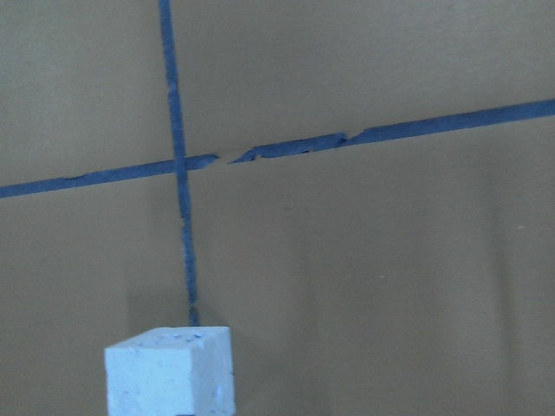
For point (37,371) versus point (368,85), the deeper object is point (37,371).
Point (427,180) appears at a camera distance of 0.258 m.
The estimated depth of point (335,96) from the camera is 0.276 m.
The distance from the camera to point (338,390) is 0.268 m.
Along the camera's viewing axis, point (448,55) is 0.258 m out.
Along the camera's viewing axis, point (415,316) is 0.257 m out.
